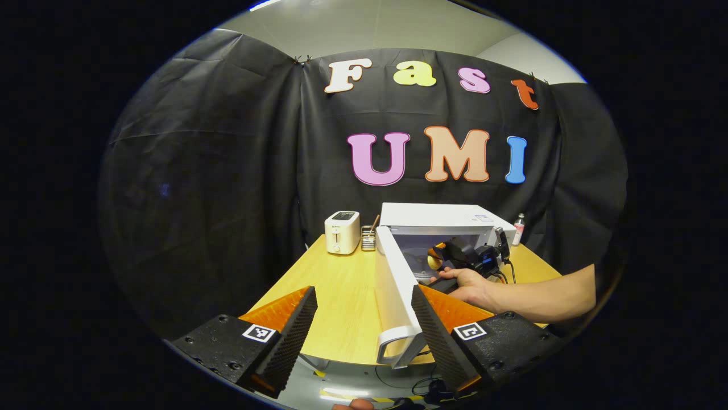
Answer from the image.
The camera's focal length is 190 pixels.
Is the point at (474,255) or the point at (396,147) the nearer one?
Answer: the point at (474,255)
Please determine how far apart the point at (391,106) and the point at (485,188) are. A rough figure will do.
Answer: ~66cm
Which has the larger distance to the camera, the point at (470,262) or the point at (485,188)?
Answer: the point at (485,188)
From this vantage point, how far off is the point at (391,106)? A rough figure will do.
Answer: ~76cm
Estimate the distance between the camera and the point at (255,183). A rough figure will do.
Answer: ~65cm
